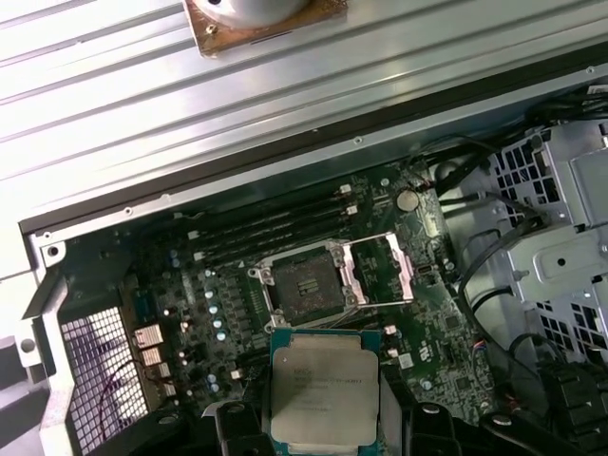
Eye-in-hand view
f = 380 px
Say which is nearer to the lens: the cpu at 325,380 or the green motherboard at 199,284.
cpu
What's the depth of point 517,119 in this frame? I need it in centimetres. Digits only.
33.0
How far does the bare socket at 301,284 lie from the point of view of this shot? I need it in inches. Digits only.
14.2
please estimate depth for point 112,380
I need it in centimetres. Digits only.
28.7
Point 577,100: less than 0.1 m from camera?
No
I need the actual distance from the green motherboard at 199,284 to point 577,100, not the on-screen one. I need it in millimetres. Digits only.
344
